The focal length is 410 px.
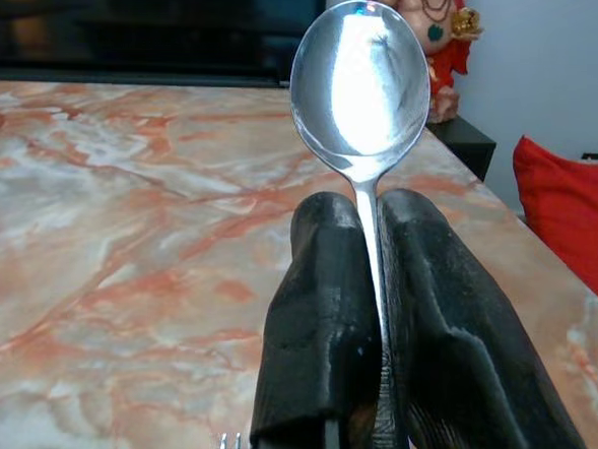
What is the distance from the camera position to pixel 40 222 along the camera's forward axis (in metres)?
0.339

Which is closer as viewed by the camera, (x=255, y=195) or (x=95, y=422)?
(x=95, y=422)

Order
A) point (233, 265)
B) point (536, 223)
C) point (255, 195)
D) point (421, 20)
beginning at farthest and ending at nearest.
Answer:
point (421, 20) → point (536, 223) → point (255, 195) → point (233, 265)

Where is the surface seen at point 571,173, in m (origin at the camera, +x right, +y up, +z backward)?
(0.430, 0.081, -0.637)

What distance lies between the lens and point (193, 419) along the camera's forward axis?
202 mm

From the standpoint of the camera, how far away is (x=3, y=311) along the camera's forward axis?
0.840 feet

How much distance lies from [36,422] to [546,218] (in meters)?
0.681

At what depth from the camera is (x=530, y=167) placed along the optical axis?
2.230 feet

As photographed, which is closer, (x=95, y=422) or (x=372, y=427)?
(x=372, y=427)

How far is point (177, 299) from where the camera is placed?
272 millimetres

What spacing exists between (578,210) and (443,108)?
1.903 feet

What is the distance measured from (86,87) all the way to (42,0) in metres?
0.490

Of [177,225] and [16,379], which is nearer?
[16,379]

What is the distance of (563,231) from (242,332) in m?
0.560

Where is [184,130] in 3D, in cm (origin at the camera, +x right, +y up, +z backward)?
(-14.9, 12.2, -53.4)

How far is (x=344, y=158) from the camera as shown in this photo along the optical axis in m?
0.117

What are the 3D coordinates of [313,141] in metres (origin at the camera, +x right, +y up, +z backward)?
(0.004, 0.024, -0.119)

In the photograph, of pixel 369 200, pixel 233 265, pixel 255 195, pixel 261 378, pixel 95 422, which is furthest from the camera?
pixel 255 195

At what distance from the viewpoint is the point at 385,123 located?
11.5cm

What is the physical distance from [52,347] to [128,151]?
0.936ft

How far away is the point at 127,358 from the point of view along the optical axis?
0.231 metres

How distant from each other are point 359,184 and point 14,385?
0.695ft

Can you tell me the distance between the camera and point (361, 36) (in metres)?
0.116
